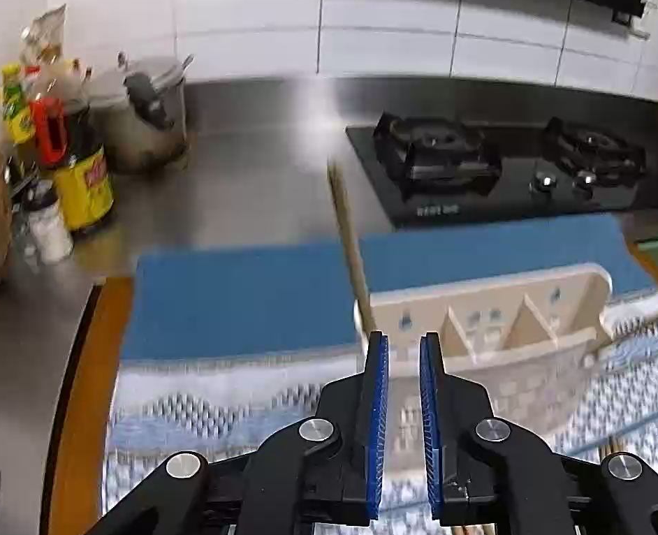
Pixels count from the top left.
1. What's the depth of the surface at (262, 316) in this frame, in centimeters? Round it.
Roughly 45 cm
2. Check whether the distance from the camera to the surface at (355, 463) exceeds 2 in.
Yes
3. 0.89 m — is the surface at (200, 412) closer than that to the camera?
Yes
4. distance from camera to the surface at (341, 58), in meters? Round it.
Roughly 0.90 m
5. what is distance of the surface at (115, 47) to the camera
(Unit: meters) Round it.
Roughly 0.79 m
